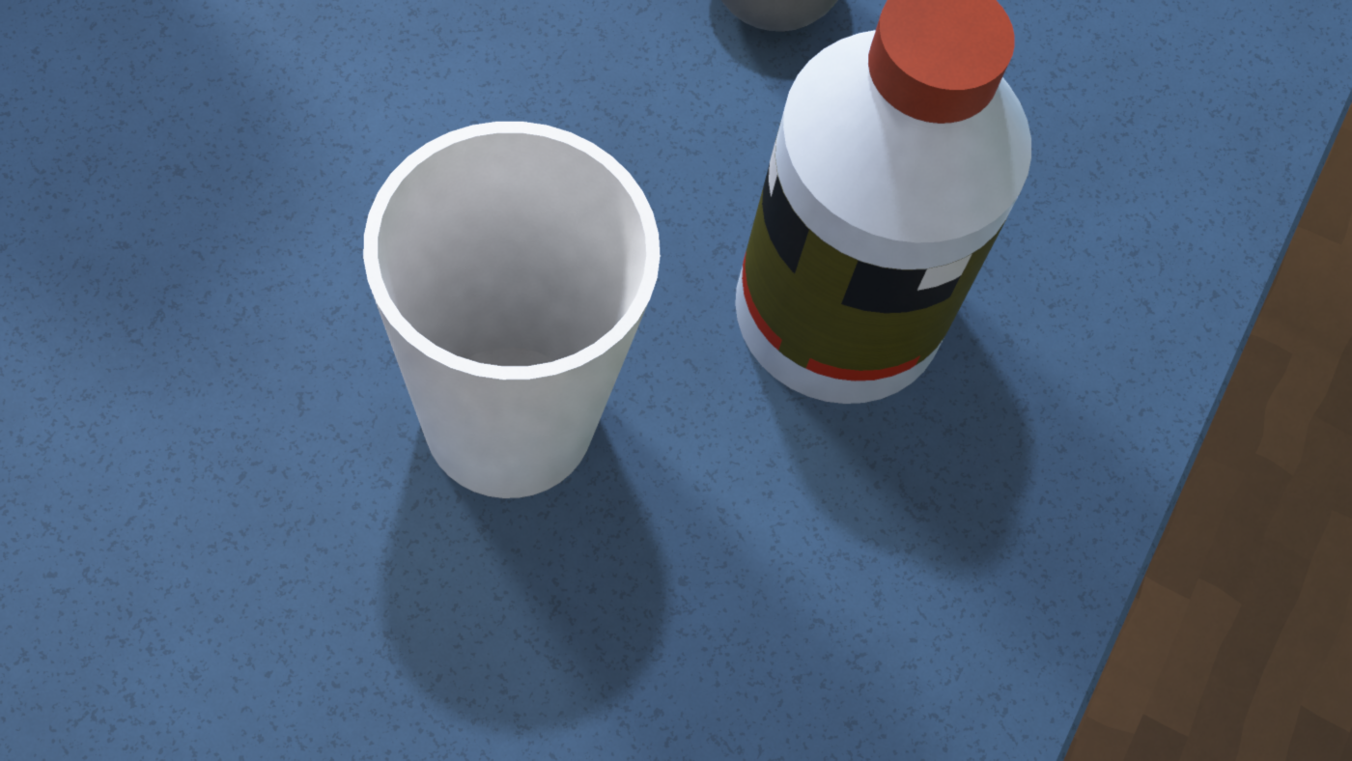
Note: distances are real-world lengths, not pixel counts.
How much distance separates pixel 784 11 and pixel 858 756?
0.215m

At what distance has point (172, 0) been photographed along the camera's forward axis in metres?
0.524

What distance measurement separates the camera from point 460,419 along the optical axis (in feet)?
1.345

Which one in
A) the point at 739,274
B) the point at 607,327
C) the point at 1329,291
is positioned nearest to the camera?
the point at 607,327

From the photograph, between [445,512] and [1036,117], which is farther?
[1036,117]

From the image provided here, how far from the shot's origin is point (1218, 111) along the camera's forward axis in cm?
54.3

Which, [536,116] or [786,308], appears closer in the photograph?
[786,308]

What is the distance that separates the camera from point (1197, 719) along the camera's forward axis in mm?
1391

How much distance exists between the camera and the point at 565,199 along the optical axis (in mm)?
420

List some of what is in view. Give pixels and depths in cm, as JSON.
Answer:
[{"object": "bottle", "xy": [883, 199], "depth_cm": 40.2}]

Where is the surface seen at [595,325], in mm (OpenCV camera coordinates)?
(-21, -14, 448)

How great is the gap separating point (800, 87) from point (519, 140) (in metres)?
0.068

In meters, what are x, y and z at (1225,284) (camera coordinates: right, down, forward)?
(0.161, -0.028, 0.517)

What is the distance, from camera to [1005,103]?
1.331 feet

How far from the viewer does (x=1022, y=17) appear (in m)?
0.551

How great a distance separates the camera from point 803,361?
1.549 feet

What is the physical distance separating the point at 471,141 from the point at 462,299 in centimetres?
6.2

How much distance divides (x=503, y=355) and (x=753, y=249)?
75mm
